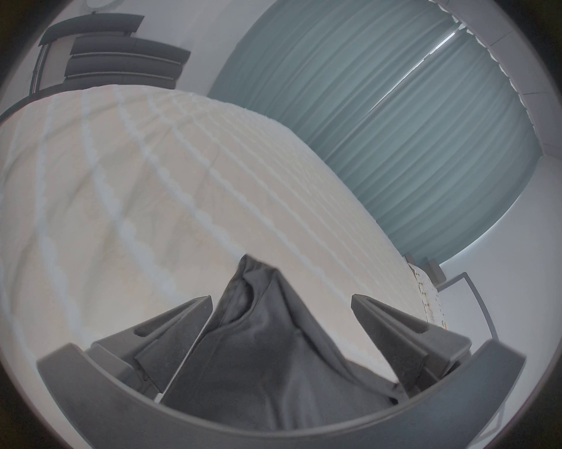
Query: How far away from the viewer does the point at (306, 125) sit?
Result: roughly 1226 millimetres
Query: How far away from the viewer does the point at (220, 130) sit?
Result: roughly 315 millimetres
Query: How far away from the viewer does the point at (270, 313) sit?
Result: roughly 131 millimetres
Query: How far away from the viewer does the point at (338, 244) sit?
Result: roughly 340 millimetres
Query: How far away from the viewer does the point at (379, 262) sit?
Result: roughly 482 millimetres
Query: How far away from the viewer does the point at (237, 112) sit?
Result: roughly 498 millimetres
